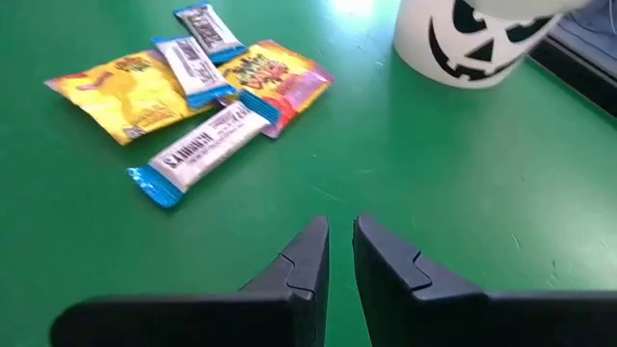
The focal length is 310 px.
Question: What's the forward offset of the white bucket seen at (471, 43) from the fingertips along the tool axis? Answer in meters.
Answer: about 0.156 m

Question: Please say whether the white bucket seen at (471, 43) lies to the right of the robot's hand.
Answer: yes

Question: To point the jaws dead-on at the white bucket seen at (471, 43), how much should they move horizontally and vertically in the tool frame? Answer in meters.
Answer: 0.105 m to the right, then 0.066 m up

